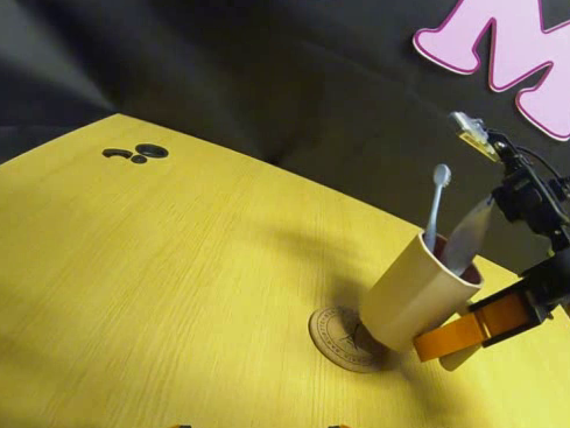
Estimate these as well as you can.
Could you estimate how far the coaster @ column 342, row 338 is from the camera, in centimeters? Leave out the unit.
34.2
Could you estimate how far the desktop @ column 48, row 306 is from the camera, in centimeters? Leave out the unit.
23.9
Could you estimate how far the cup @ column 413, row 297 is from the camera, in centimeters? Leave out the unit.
29.7
